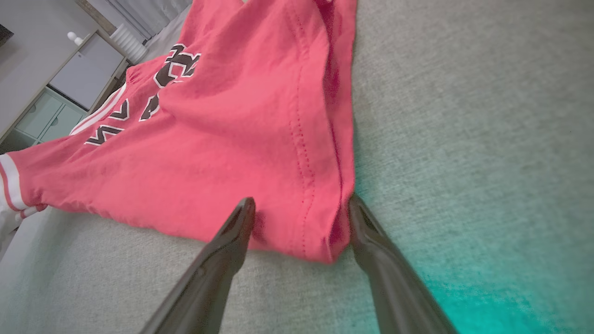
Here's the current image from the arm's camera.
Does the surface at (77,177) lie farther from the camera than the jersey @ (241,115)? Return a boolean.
True
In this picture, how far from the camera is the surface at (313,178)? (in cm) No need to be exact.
Around 10cm
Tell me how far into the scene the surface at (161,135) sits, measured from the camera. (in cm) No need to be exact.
Around 19cm
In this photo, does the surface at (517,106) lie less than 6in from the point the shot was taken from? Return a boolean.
True
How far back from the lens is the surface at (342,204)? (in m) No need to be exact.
Around 0.09m
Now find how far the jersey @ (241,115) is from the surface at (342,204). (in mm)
Around 75mm
